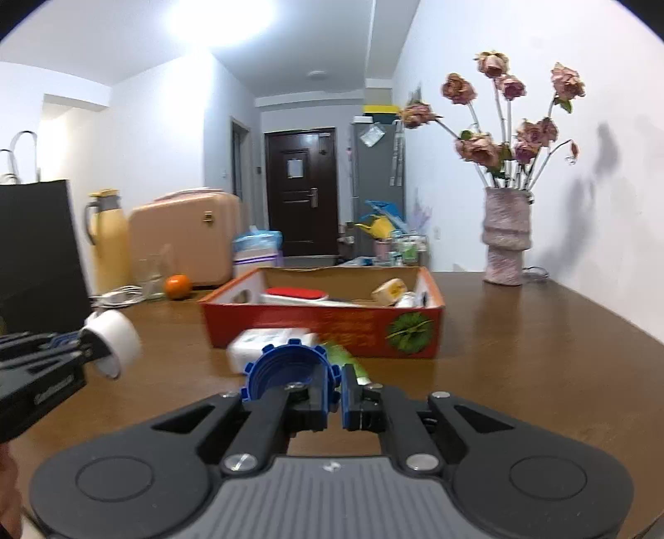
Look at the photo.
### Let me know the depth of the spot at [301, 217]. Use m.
4.898 metres or so.

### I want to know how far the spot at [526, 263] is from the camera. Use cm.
That's 89.7 centimetres.

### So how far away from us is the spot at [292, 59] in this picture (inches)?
Close to 110.3 inches.

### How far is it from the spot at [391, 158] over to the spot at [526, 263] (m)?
It comes to 2.500 metres.

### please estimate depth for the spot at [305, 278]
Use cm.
Somewhere near 61.3 centimetres.

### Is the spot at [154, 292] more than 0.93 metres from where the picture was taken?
no

